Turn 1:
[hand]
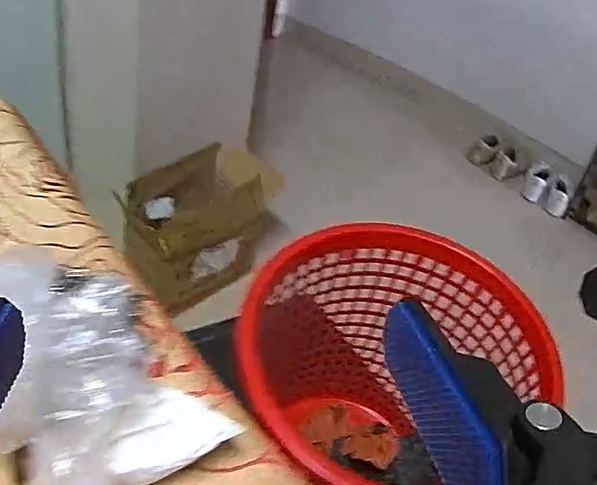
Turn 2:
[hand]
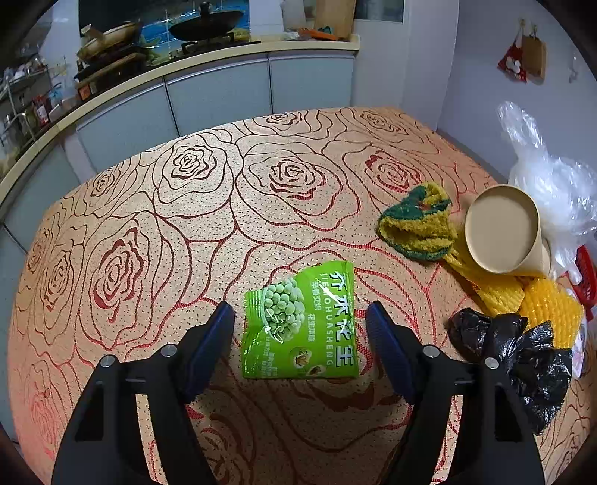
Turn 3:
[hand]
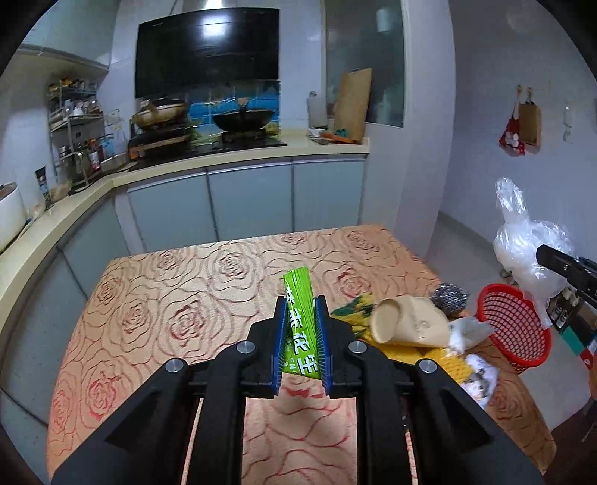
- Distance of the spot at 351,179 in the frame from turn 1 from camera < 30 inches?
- no
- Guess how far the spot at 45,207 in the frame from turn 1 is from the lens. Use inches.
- around 12.6 inches
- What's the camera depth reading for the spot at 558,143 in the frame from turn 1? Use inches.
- around 71.3 inches
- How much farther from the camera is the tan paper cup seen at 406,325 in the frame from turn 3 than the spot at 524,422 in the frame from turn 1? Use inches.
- 5.3 inches
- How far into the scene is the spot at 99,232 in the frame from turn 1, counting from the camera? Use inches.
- around 12.4 inches
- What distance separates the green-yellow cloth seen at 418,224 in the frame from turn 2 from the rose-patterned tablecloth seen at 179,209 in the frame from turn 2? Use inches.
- around 7.1 inches
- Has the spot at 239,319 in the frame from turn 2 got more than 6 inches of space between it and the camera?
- no
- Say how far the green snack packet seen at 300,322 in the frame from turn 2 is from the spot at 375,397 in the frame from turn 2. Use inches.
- around 2.2 inches
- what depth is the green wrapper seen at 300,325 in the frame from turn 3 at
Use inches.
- around 4.2 inches
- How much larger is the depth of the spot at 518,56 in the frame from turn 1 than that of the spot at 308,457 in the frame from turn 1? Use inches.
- around 60.1 inches
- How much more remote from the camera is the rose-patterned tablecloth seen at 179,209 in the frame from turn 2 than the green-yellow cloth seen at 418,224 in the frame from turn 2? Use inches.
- around 1.9 inches
